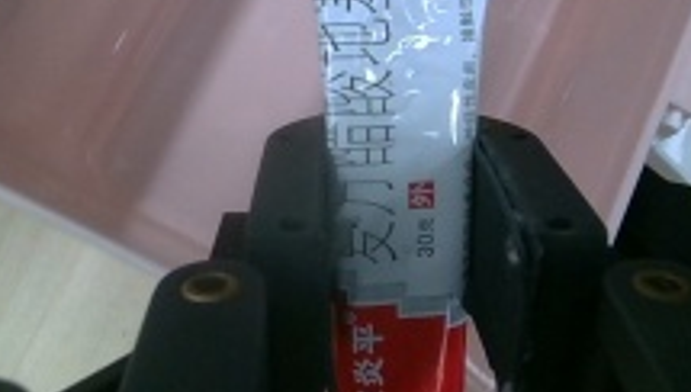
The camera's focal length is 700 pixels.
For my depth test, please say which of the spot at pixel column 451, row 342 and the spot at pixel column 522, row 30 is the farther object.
spot at pixel column 522, row 30

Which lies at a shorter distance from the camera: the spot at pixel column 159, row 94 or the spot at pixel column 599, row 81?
spot at pixel column 599, row 81

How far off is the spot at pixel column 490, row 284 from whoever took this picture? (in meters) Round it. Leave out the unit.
0.09

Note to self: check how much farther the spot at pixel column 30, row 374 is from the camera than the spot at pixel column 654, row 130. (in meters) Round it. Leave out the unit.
0.10

